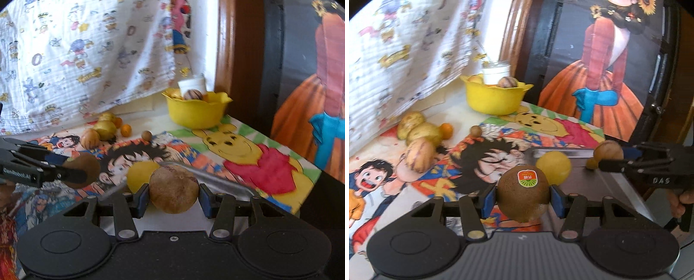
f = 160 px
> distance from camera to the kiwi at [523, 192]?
13.3 cm.
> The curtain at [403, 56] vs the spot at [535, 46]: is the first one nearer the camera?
Yes.
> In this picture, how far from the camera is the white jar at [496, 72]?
39.4 cm.
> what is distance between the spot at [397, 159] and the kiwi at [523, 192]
24.1 cm.
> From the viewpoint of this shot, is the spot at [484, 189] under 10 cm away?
No.
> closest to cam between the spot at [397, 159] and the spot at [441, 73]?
The spot at [397, 159].
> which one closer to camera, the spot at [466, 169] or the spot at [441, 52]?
The spot at [466, 169].
